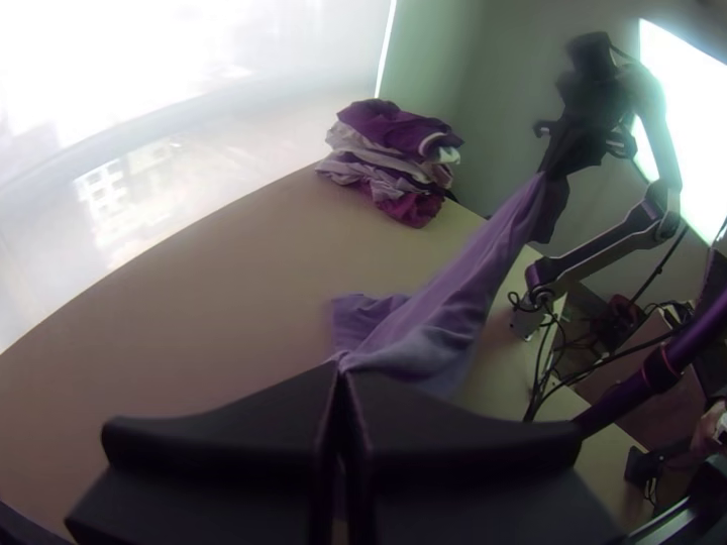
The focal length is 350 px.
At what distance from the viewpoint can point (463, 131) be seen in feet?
6.197

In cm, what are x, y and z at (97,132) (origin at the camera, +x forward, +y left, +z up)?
(51.6, 53.6, 29.3)

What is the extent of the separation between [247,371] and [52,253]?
1.804 ft

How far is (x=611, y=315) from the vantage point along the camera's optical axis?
1.791 meters

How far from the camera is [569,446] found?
0.039 meters

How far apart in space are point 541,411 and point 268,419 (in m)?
0.634

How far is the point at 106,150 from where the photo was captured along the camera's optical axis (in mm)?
558

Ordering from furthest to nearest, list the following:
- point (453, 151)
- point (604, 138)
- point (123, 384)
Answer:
point (453, 151) → point (123, 384) → point (604, 138)

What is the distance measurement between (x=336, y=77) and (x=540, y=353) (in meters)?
0.971

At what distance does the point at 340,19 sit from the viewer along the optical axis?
2.770 feet

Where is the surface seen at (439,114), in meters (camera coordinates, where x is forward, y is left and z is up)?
(1.687, -0.413, 0.835)

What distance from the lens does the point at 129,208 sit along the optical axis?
68.1cm

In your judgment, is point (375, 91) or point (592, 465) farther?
point (375, 91)

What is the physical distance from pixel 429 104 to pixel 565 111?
4.364 ft

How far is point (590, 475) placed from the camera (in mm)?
450

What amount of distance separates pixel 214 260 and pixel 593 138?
0.672 m

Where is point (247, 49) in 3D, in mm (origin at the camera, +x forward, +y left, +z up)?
(694, 272, 549)

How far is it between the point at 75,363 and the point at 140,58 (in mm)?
601

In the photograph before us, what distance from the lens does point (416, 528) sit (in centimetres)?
3.3

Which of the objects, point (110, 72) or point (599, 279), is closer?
point (110, 72)

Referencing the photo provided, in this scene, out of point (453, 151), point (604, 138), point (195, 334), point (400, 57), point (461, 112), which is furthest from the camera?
point (461, 112)

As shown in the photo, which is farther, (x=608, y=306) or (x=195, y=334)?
(x=608, y=306)

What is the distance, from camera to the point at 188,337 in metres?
0.516
